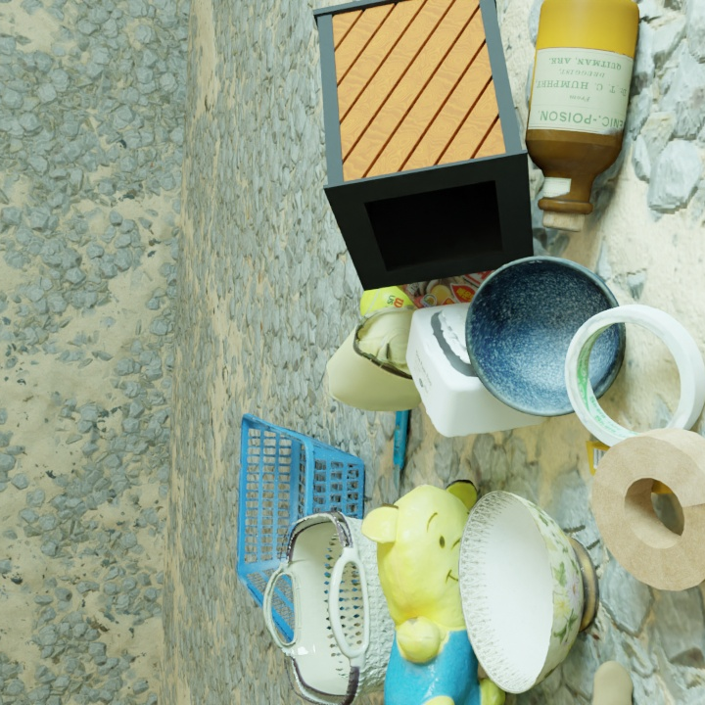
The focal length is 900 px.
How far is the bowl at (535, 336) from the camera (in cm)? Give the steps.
Edges: (464, 336), (625, 336)
Real size ≈ 11.6 cm
Size in pixels = 625 - 464 = 161 px
Distance from the camera = focal length * real size / size in pixels = 900 * 11.6 / 161 = 64.8 cm
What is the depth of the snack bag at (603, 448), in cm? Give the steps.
Edges: (590, 440), (671, 494)
Real size ≈ 6.5 cm
Size in pixels = sqrt((671 - 590)^2 + (494 - 440)^2) = 97 px
Distance from the camera = focal length * real size / size in pixels = 900 * 6.5 / 97 = 60.3 cm
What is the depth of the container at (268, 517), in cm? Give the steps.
Edges: (296, 431), (288, 640)
Real size ≈ 28.6 cm
Size in pixels = sqrt((296 - 288)^2 + (640 - 431)^2) = 209 px
Distance from the camera = focal length * real size / size in pixels = 900 * 28.6 / 209 = 123.2 cm
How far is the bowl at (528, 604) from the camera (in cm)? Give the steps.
Edges: (518, 495), (518, 694)
Real size ≈ 14.9 cm
Size in pixels = 694 - 495 = 199 px
Distance from the camera = focal length * real size / size in pixels = 900 * 14.9 / 199 = 67.4 cm
